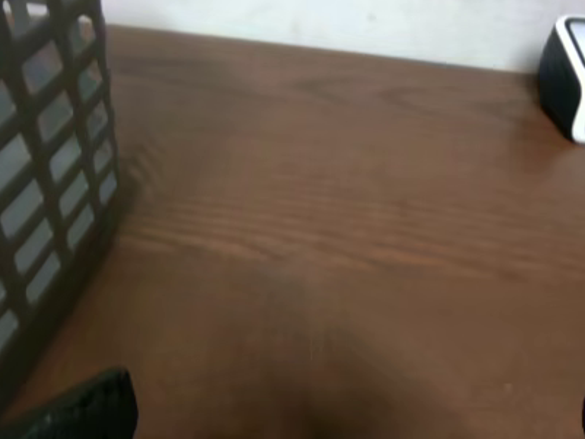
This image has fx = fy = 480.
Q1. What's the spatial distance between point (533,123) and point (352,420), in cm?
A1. 38.6 centimetres

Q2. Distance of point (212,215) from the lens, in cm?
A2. 35.7 centimetres

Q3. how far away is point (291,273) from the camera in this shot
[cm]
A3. 31.9 centimetres

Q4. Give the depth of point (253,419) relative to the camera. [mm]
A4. 246 millimetres

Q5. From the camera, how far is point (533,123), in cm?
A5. 47.8 centimetres

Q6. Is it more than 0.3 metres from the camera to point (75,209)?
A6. no

